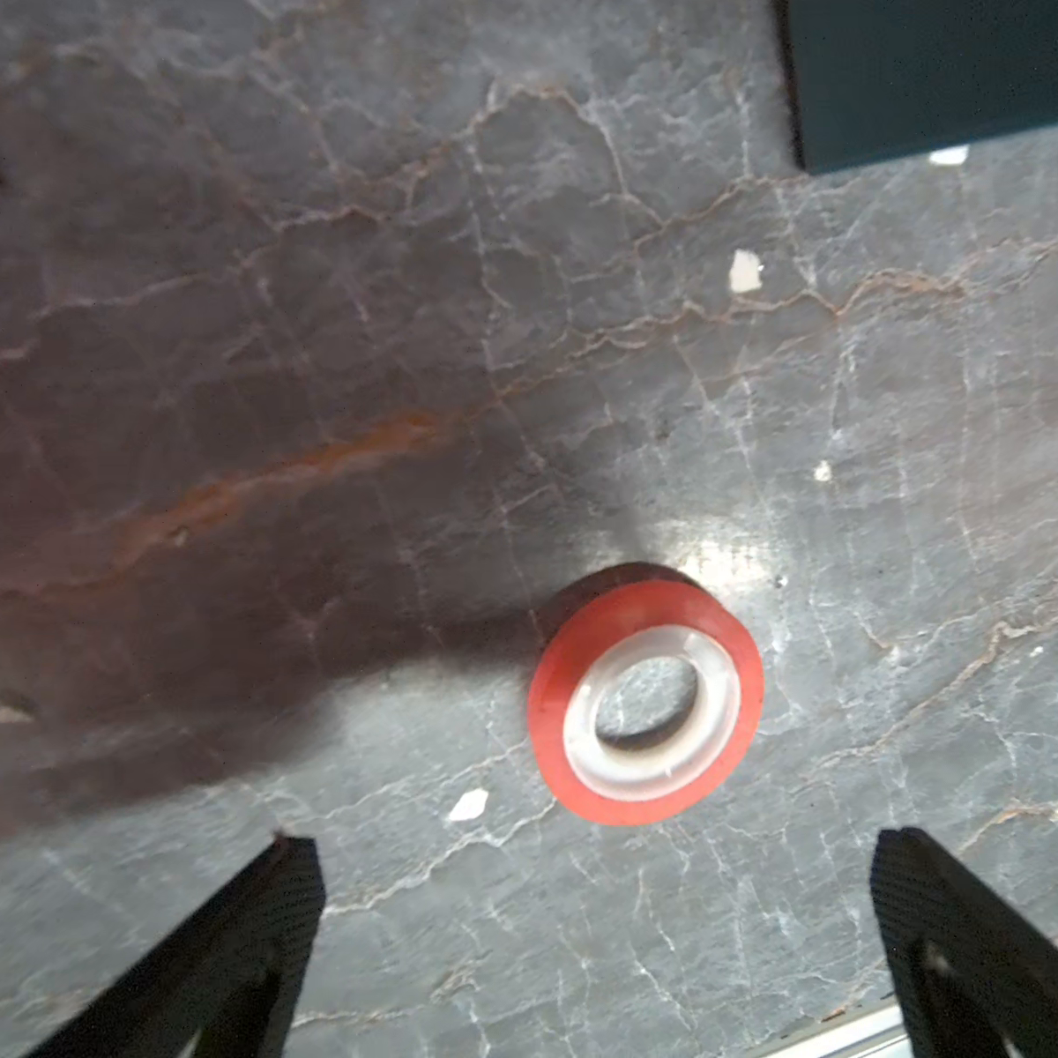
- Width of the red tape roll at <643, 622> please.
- 5.1 cm
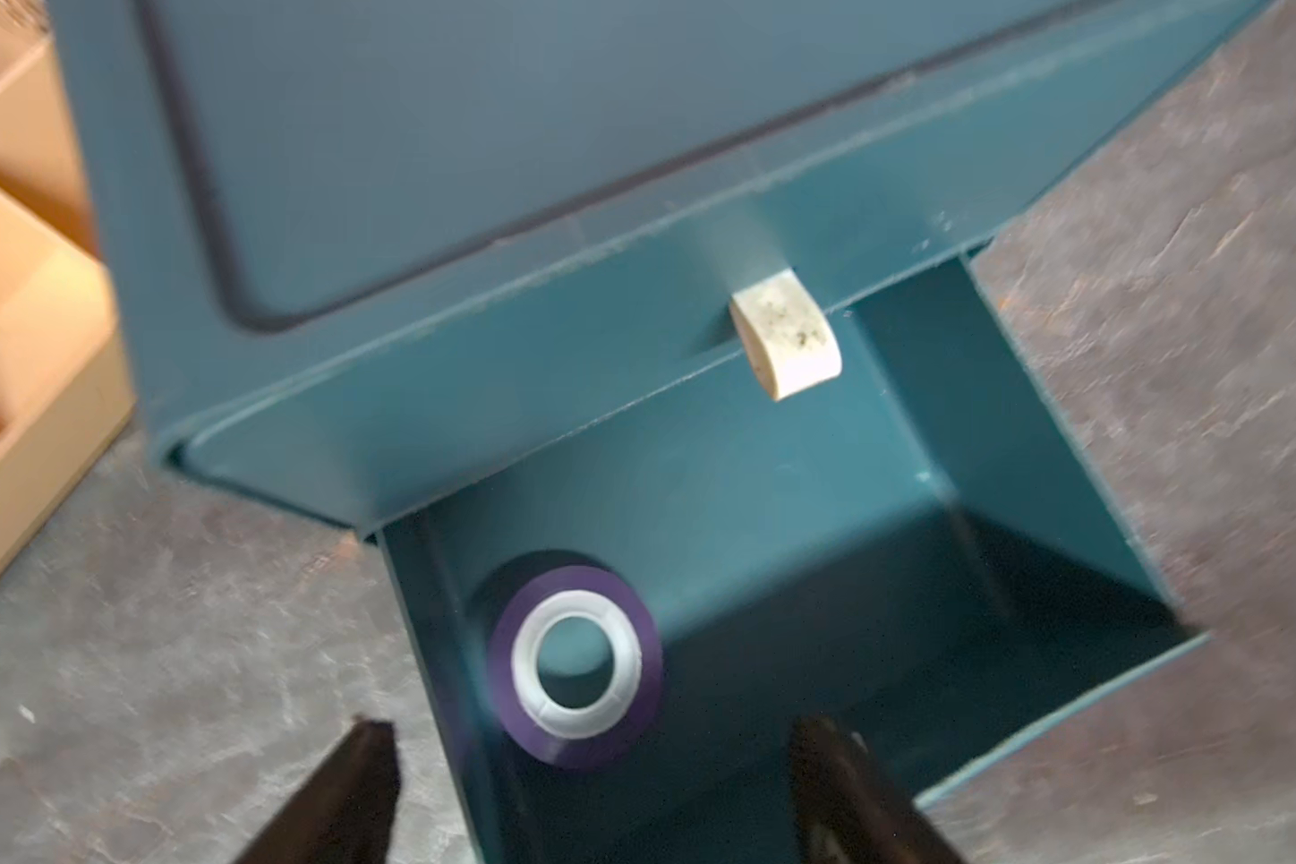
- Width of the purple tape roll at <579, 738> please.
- 5.7 cm
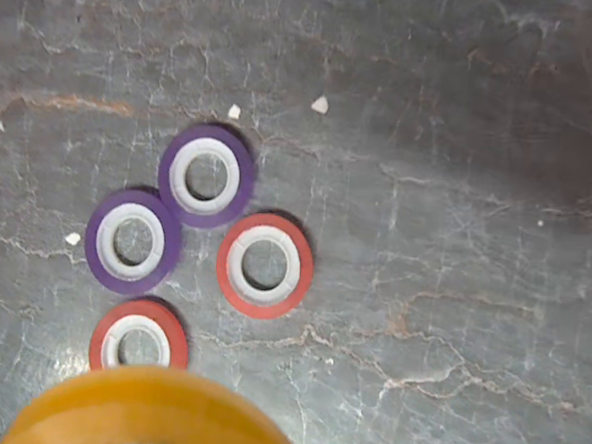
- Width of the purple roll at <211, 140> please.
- 5.4 cm
